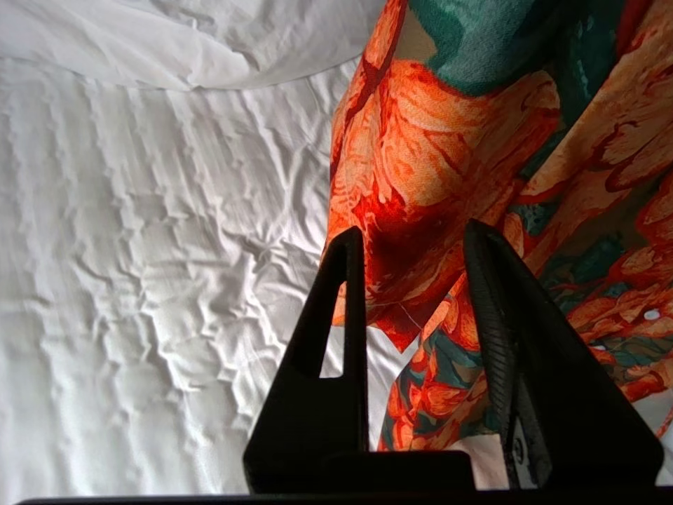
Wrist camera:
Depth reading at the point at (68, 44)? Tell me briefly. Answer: Roughly 803 mm from the viewpoint.
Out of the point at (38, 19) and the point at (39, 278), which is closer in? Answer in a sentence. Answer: The point at (39, 278) is closer.
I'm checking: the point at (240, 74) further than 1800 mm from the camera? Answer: no
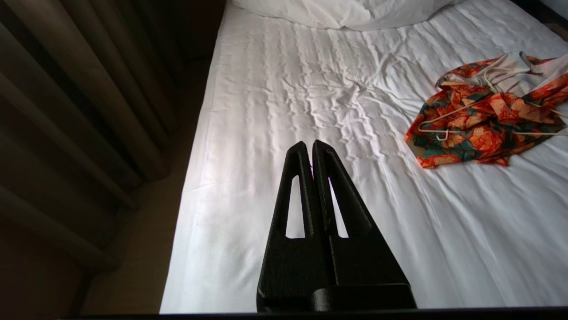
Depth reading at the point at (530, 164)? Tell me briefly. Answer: Roughly 609 mm from the viewpoint.
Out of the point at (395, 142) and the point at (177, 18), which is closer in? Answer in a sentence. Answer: The point at (395, 142) is closer.
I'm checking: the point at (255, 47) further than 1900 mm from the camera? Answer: no
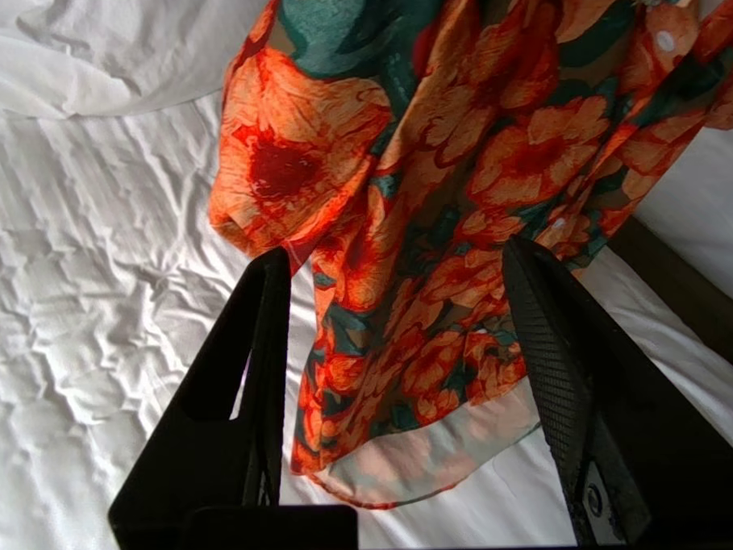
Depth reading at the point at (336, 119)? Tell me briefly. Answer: Roughly 206 mm from the viewpoint.
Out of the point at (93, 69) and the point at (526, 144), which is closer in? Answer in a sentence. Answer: The point at (526, 144) is closer.
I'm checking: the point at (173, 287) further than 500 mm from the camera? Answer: yes
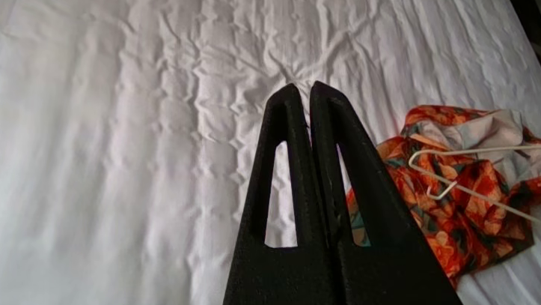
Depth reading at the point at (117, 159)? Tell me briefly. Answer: Roughly 663 mm from the viewpoint.
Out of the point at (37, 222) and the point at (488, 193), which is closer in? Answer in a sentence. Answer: The point at (37, 222) is closer.
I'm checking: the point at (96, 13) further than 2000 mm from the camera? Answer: no
